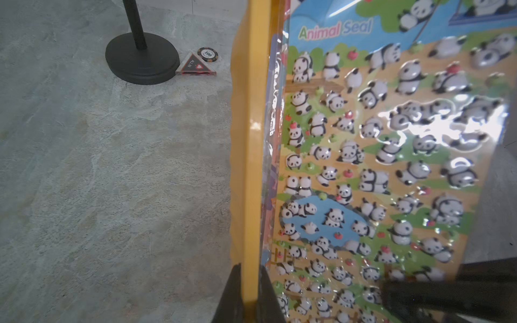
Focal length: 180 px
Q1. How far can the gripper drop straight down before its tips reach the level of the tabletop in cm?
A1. 11.5 centimeters

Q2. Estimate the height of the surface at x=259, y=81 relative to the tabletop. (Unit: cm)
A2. 18.1 centimeters

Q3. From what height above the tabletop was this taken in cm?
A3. 22.1 centimeters

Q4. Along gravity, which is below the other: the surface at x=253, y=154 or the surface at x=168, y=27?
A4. the surface at x=168, y=27

